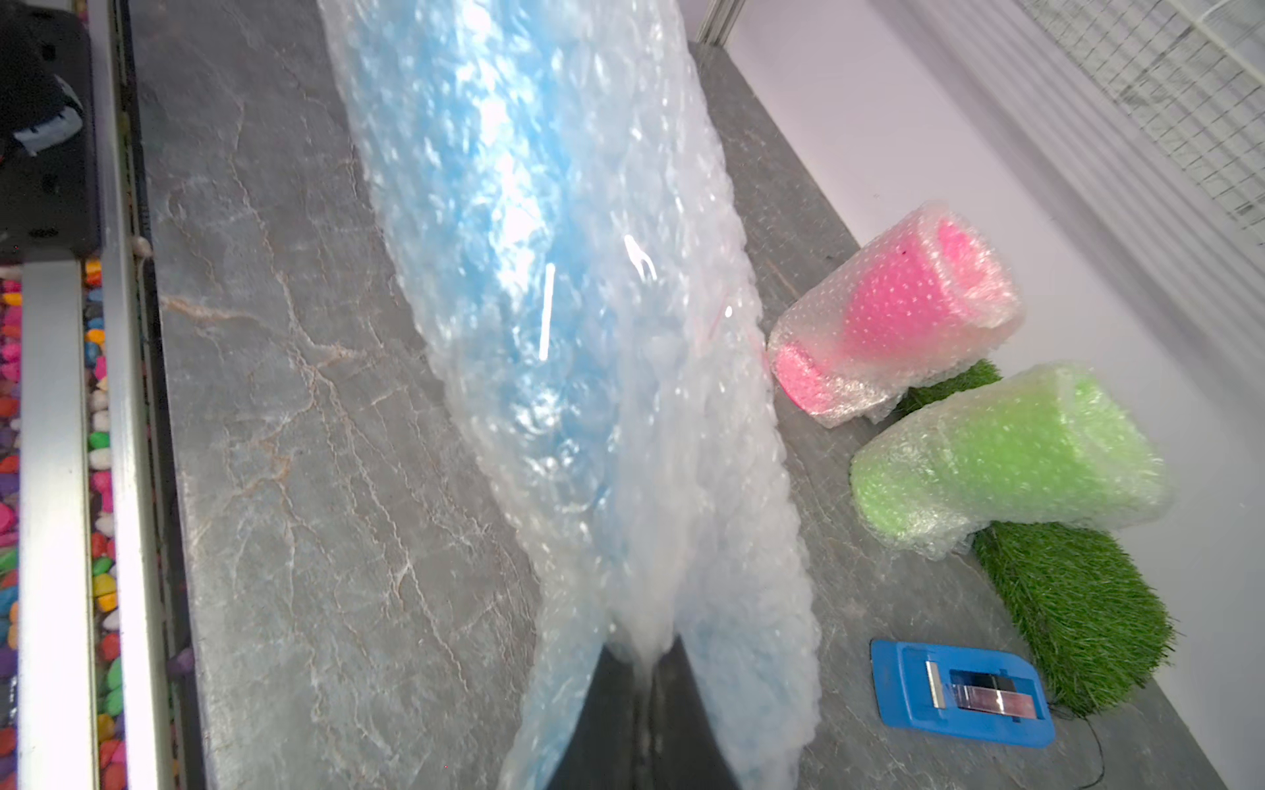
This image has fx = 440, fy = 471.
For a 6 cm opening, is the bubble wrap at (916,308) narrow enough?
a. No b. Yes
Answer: a. No
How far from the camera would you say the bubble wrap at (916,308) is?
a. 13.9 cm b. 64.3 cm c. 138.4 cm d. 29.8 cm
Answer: d. 29.8 cm
